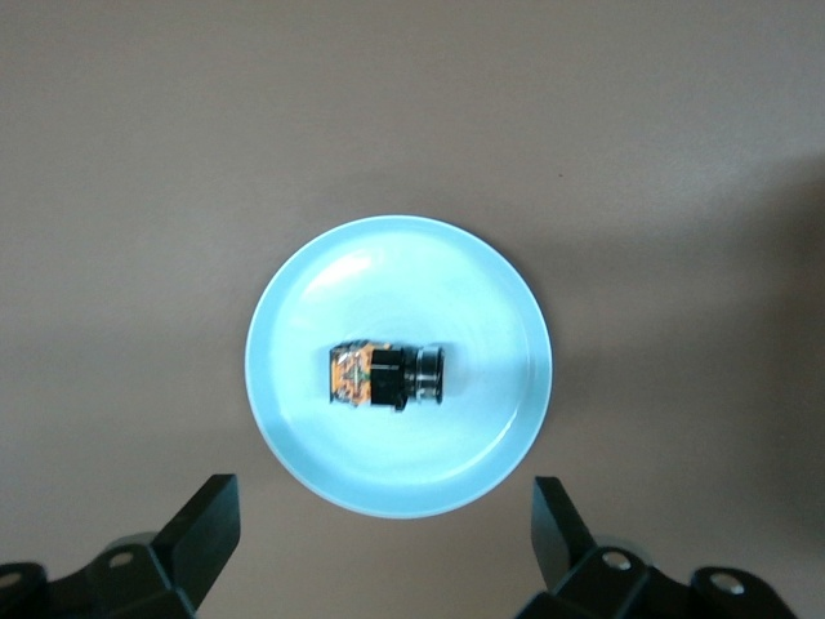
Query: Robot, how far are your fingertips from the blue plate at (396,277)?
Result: 164 mm.
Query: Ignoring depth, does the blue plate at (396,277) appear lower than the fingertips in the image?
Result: No.
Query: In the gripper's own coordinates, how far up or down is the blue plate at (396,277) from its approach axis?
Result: Up 72 mm.
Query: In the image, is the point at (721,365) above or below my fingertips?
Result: Above.
